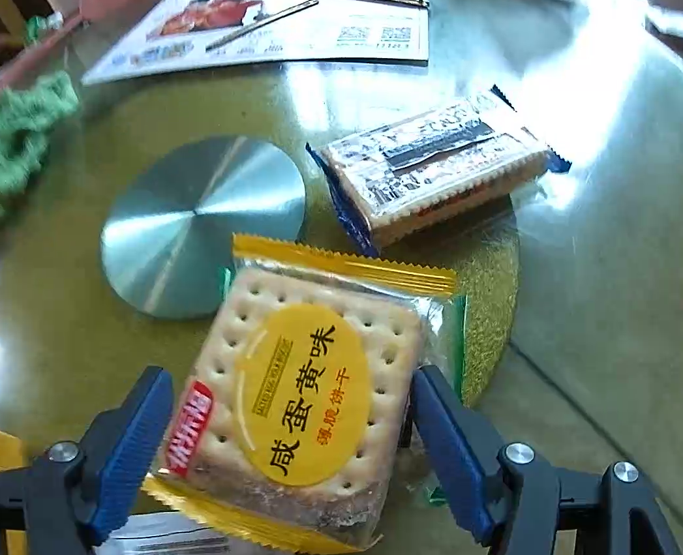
- how far behind the yellow cracker packet at (294, 402), depth-wise, is the round metal disc at (196, 225)?
Options: 9.0 cm | 13.0 cm
- 9.0 cm
- Depth of the spot at pixel (323, 53) from the viewer?
Options: 5.6 cm | 12.0 cm | 2.6 cm | 25.7 cm
- 25.7 cm
- quick check: the blue-edged cracker packet at (431, 173) or the spot at pixel (297, 54) closer to cam?
Options: the blue-edged cracker packet at (431, 173) | the spot at pixel (297, 54)
- the blue-edged cracker packet at (431, 173)
- distance from the yellow cracker packet at (294, 402) to the spot at pixel (126, 37)?
Options: 364.6 cm | 42.4 cm | 178.0 cm | 86.9 cm
- 42.4 cm
- How far away does the spot at pixel (496, 276) sit from the point where this was shot?
Options: 51.8 cm | 36.1 cm | 17.6 cm | 25.2 cm
- 17.6 cm
- Based on this photo, what's the distance between the round metal disc at (196, 225) and the blue-edged cracker packet at (431, 173)?
Options: 11.9 cm | 41.2 cm | 22.2 cm
- 11.9 cm
